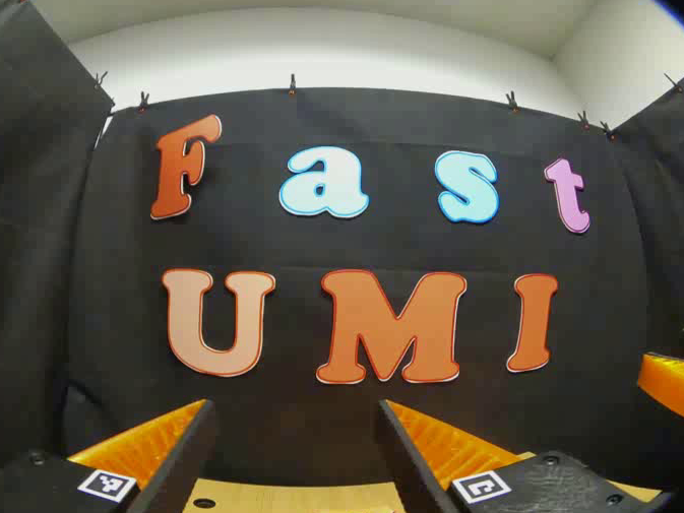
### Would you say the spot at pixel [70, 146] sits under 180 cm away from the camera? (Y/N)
Y

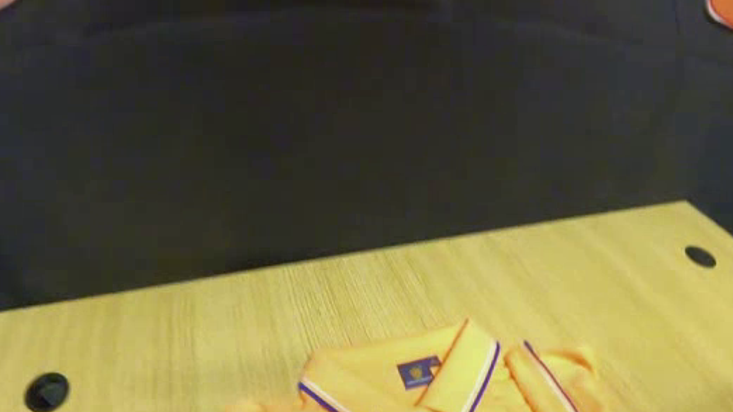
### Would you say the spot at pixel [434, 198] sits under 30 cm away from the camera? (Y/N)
N

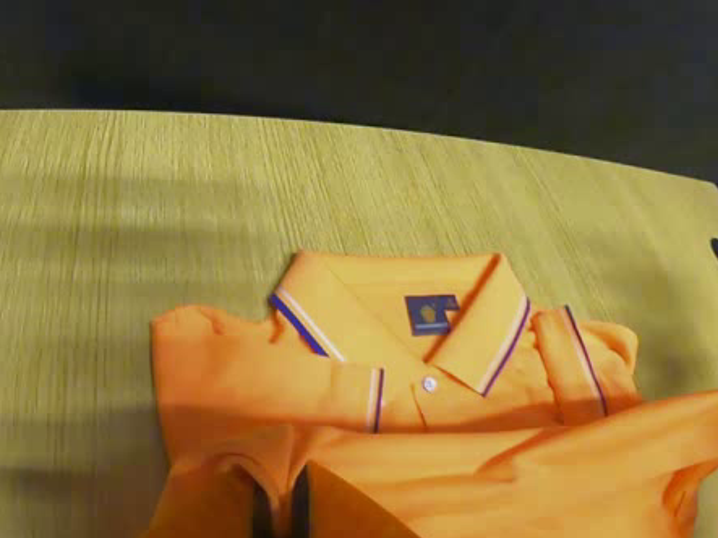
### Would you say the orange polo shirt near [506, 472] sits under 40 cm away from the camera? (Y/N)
Y

